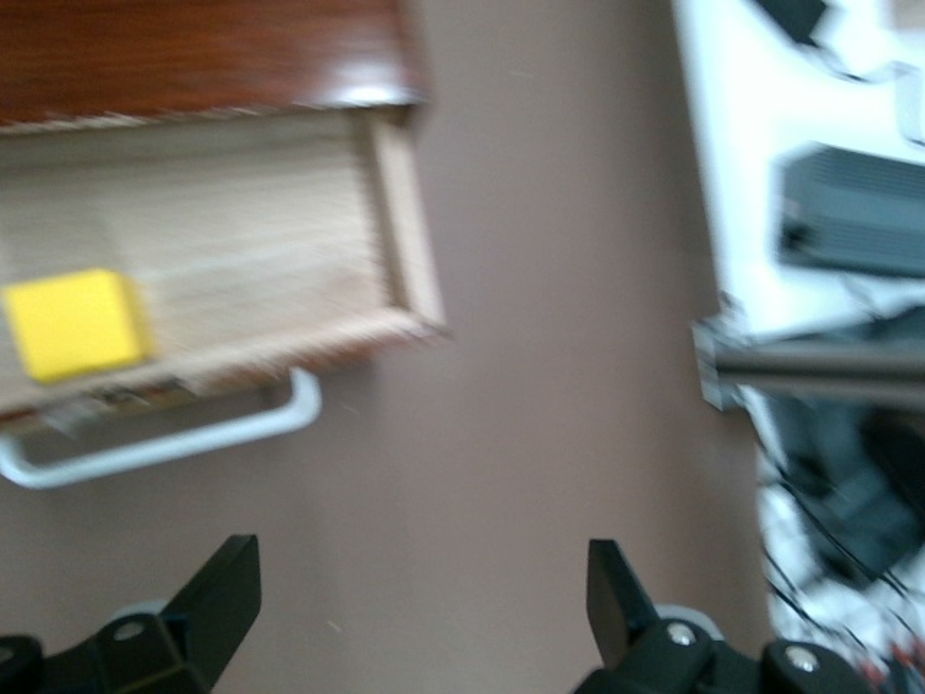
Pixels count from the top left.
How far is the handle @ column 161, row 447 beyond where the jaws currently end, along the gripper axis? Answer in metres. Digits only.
0.190

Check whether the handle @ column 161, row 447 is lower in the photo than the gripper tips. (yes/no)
no

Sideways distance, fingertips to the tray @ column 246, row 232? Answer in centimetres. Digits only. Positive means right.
-12.3

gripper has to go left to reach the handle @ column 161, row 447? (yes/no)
yes

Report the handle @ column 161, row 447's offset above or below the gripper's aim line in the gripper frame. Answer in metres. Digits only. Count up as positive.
-0.025

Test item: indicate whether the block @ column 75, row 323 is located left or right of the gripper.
left

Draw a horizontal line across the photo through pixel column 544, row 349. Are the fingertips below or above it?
below

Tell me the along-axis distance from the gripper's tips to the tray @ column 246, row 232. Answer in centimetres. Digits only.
19.5

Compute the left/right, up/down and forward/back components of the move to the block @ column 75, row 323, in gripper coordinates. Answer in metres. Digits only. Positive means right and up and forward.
-0.187, 0.059, 0.128

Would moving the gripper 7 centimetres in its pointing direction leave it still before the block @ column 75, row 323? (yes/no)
yes

